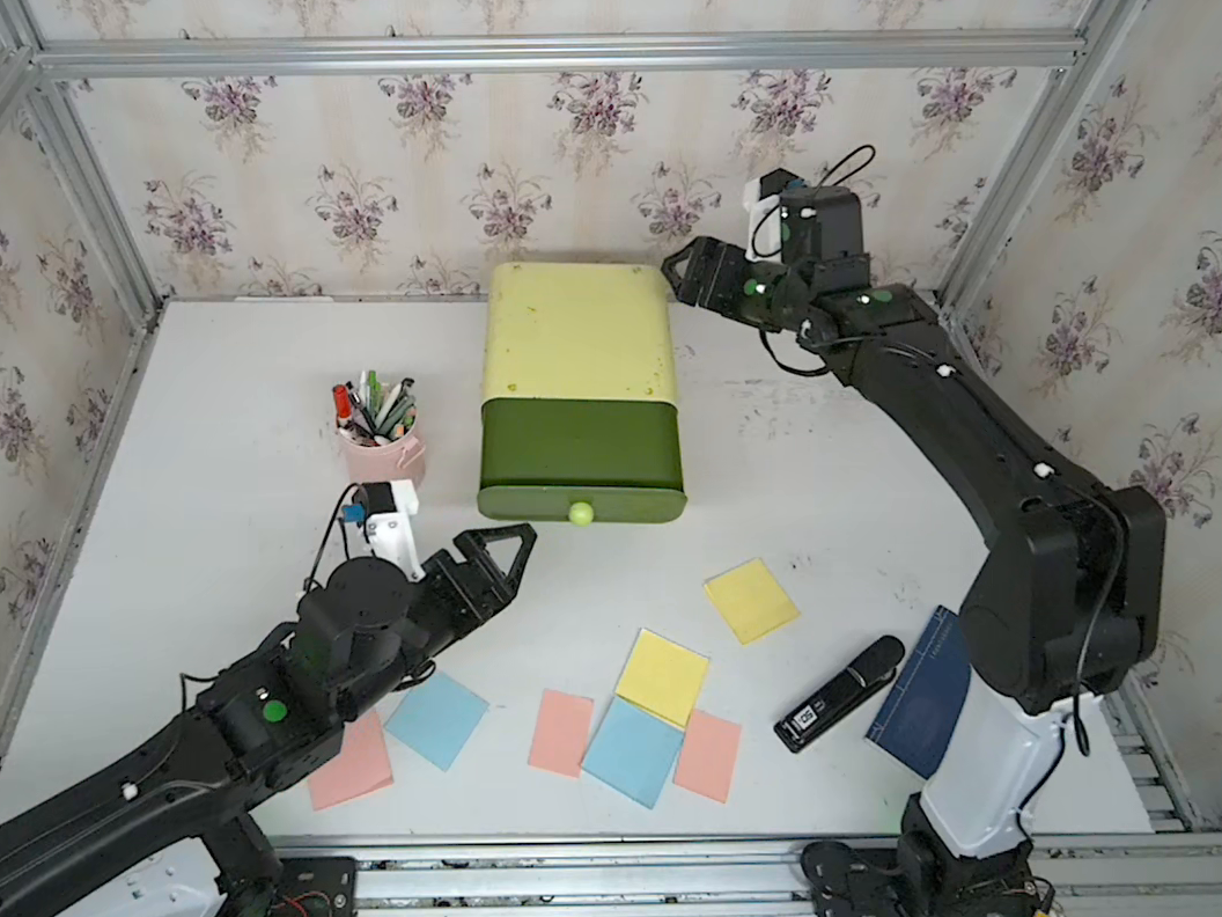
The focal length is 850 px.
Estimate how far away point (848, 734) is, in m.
0.847
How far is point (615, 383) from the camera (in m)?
0.845
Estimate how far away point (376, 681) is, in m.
0.613
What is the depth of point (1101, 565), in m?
0.529
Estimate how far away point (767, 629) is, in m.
0.912
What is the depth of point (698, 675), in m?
0.880
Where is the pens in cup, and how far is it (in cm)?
(367, 409), 98.2 cm
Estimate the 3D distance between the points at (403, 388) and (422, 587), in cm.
34.1
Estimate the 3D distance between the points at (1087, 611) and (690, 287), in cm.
41.9
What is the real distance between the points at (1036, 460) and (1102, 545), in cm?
6.8
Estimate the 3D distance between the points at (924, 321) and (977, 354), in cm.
70.3
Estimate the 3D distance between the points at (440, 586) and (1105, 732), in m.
0.709
